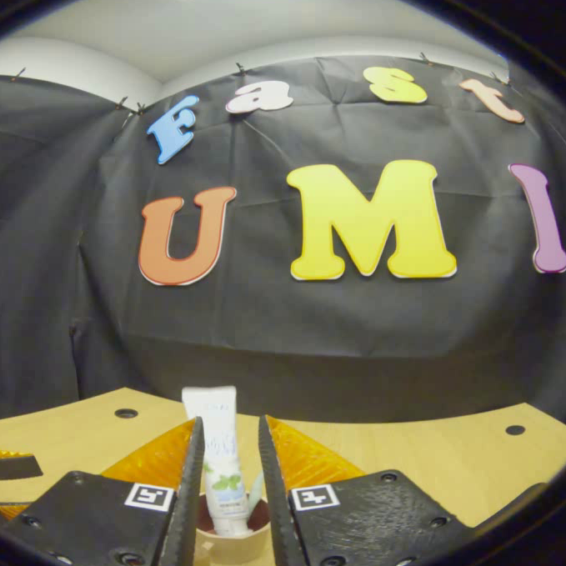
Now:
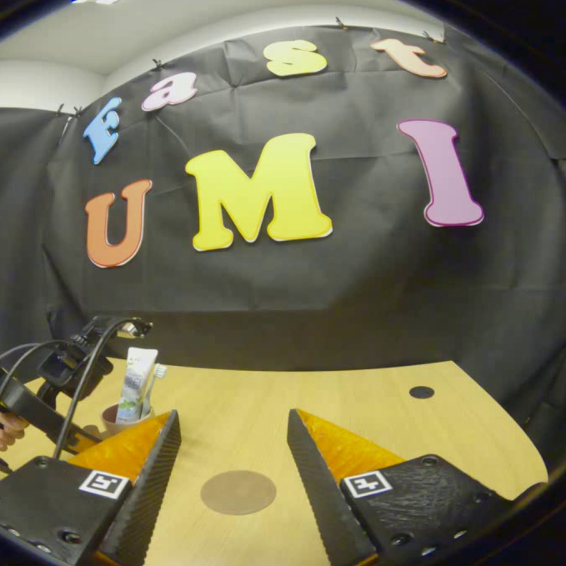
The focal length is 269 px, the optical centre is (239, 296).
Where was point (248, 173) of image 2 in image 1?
[367, 196]
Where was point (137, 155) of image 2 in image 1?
[217, 160]
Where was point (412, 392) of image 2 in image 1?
[508, 431]
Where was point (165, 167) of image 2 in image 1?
[254, 176]
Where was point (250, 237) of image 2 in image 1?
[367, 269]
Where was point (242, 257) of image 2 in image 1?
[354, 292]
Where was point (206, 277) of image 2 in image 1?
[303, 312]
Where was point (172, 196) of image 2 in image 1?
[265, 210]
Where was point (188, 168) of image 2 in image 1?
[291, 180]
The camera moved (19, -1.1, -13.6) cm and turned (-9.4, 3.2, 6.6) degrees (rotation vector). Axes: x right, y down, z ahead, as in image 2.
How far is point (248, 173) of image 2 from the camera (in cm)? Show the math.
Same point in image 1: (367, 196)
Lens distortion: too large to triangulate
Depth by eye ≈ 58.9 cm
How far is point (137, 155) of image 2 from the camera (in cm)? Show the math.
Same point in image 1: (217, 160)
Lens distortion: too large to triangulate
Depth by eye ≈ 72.9 cm
